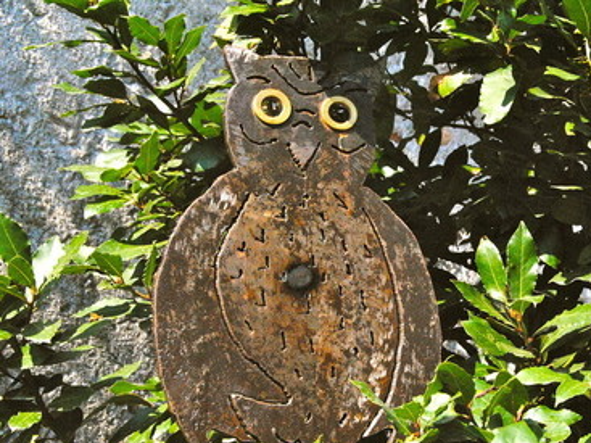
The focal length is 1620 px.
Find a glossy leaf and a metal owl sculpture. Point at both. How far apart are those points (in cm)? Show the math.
Glossy leaf: pixel (522, 263), depth ≈ 152.0 cm
Metal owl sculpture: pixel (293, 274), depth ≈ 147.1 cm
Difference across the image ≈ 21.2 cm
Depth difference = 152.0 − 147.1 = 4.9 cm
Total distance = √(difference across the image² + depth difference²) = √(21.2² + 4.9²) = 21.8 cm
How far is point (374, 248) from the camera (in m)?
1.51
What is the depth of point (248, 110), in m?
1.49
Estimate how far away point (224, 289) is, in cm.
144.0
